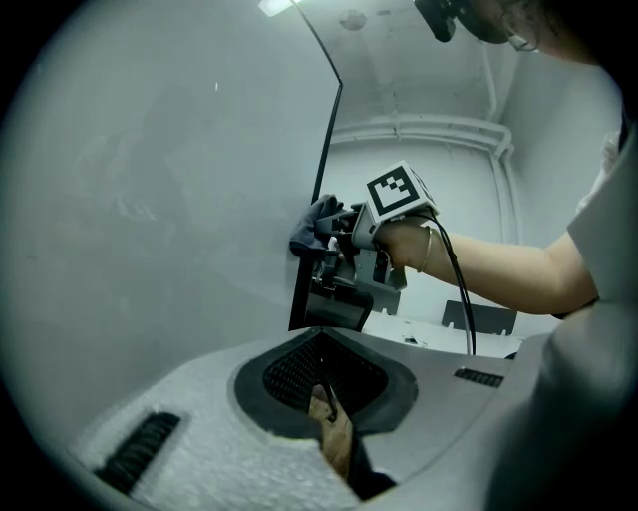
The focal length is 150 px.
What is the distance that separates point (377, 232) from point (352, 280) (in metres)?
0.67

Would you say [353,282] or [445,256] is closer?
[445,256]

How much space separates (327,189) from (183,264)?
2.07 metres

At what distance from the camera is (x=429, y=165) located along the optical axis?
53.89 inches

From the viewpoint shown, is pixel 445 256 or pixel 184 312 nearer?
pixel 184 312

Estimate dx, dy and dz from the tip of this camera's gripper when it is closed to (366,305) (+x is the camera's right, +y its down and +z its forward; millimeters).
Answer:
(255, 223, 697)

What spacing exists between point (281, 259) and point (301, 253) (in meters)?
0.04

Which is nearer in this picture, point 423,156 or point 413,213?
point 413,213

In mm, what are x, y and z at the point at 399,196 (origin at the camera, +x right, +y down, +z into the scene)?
(92, -71, 155)

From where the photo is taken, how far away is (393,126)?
1.29m

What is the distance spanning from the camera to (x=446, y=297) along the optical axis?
1157 mm

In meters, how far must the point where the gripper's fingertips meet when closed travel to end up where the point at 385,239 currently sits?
0.14

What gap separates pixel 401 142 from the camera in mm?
1527

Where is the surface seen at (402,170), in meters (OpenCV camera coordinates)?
(0.101, -0.107, 0.156)

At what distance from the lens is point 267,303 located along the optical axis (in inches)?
9.27

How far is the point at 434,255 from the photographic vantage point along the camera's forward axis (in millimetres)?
161

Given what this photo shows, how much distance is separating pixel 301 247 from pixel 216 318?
16.9cm

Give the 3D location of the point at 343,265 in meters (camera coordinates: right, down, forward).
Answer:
(0.136, 0.051, 0.857)

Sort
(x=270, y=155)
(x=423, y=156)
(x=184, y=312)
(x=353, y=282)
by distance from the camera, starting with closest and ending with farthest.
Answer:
(x=184, y=312)
(x=270, y=155)
(x=353, y=282)
(x=423, y=156)

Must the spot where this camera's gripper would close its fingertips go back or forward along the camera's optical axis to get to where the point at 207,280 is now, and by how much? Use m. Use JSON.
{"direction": "forward", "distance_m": 0.036}

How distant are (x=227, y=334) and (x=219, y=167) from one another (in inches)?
8.34

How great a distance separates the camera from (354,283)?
812 millimetres

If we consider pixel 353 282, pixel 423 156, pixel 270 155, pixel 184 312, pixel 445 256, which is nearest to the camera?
pixel 184 312

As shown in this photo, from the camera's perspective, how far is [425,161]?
139.2 cm

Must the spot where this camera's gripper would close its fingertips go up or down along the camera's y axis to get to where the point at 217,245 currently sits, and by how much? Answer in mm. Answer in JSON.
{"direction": "up", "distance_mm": 67}

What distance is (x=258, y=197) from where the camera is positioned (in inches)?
7.57

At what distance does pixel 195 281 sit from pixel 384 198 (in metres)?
0.23
